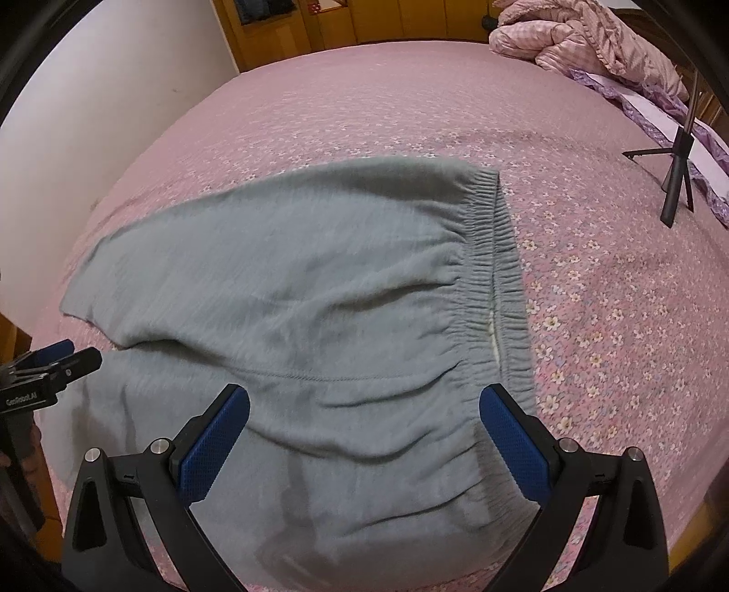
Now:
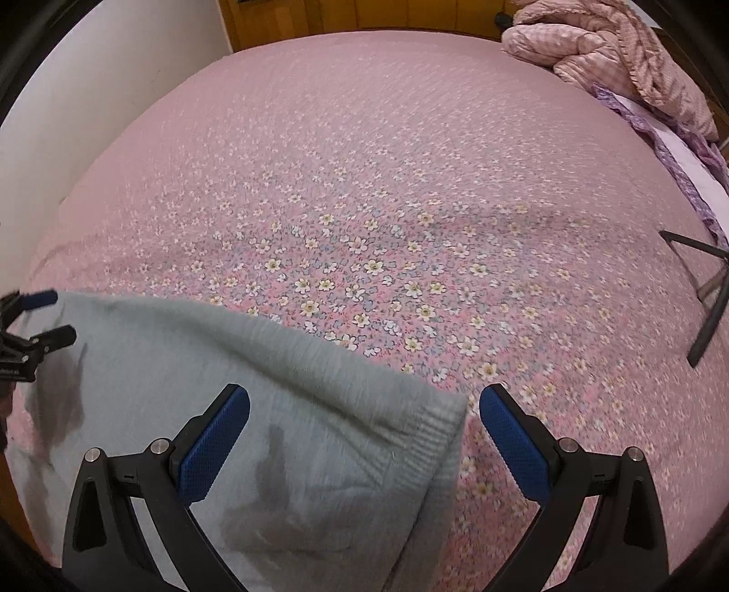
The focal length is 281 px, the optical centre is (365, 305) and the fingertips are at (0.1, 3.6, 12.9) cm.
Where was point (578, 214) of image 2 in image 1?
[549, 134]
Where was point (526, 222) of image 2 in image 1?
[513, 137]
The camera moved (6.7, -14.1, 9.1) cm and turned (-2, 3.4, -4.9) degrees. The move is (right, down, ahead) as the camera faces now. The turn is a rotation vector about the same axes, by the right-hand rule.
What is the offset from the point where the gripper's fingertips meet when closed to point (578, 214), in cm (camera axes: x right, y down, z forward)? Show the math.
Same point in image 1: (549, 134)
Lens distortion: too large to triangulate
Depth: about 19.4 cm
Right of the camera: about 19.8 cm
Down from the camera: about -8.4 cm
Offset = (right, down, depth) - fingertips = (19.8, -8.4, 19.4) - (0.1, 3.6, 12.9) = (19.7, -12.0, 6.5) cm
Between the fingers? no
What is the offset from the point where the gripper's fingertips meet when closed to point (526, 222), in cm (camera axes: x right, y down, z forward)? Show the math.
Same point in image 1: (513, 137)
Lens distortion: too large to triangulate
Depth: about 18.9 cm
Right of the camera: about 12.8 cm
Down from the camera: about -6.6 cm
Offset = (right, down, depth) - fingertips = (12.8, -6.6, 18.9) - (0.1, 3.6, 12.9) = (12.7, -10.2, 6.0) cm
Between the fingers? no
